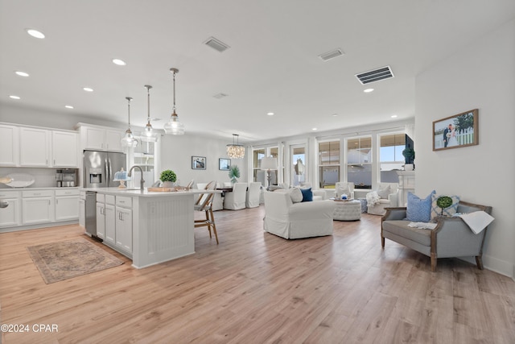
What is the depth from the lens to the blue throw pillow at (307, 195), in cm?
463.9
